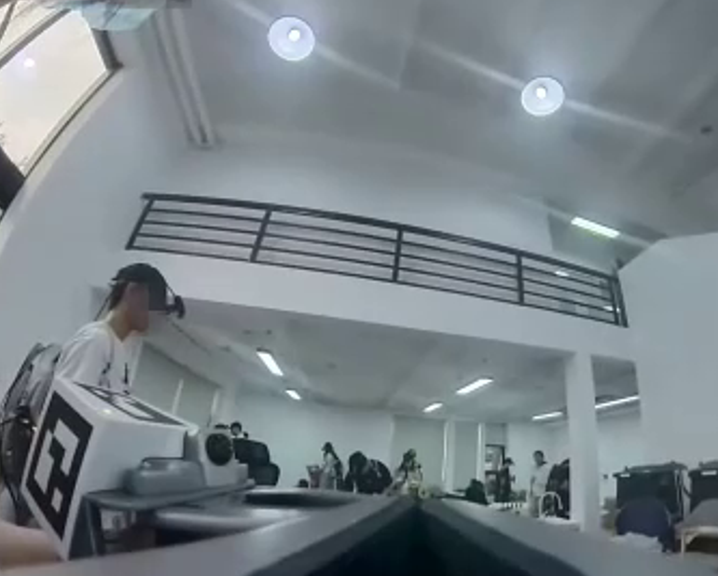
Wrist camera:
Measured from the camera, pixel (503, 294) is 127.0 inches away.
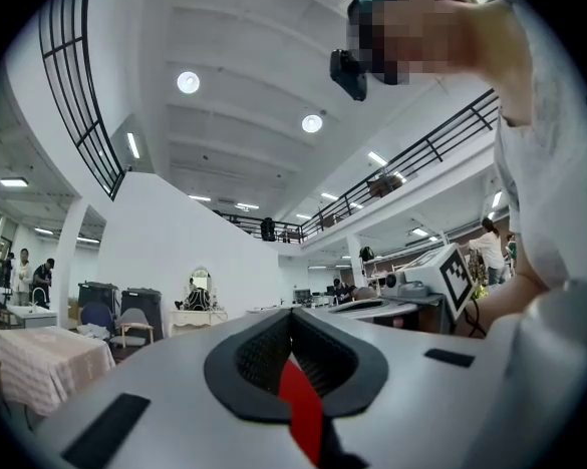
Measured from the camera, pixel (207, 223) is 109.9 inches away.
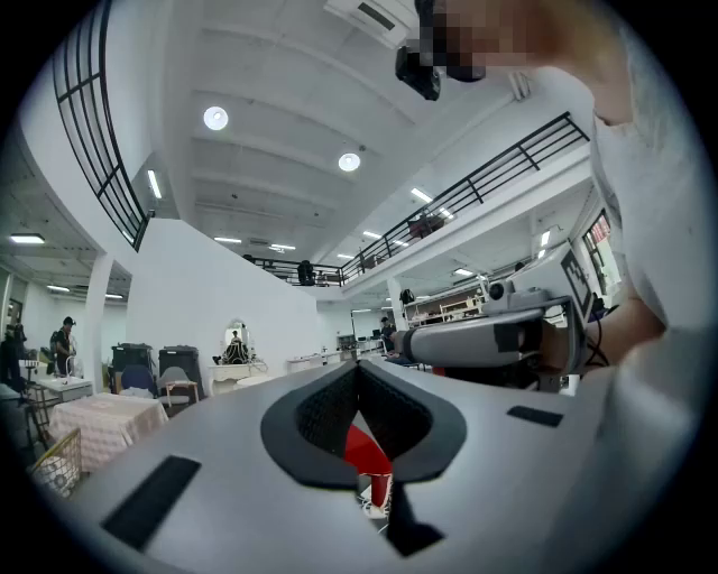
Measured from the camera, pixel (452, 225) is 110.4 inches away.
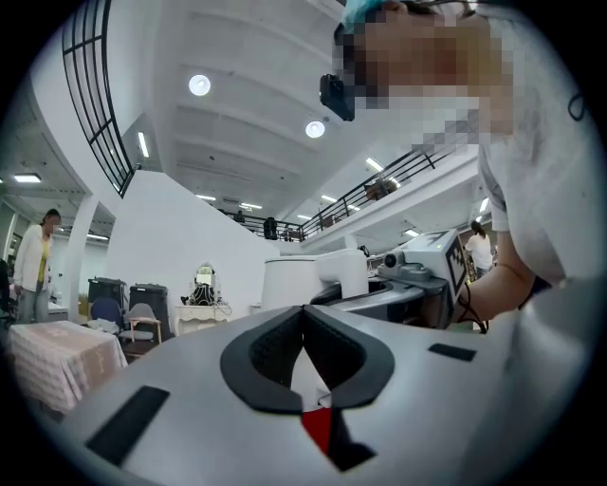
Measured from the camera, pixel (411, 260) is 5.7 inches away.
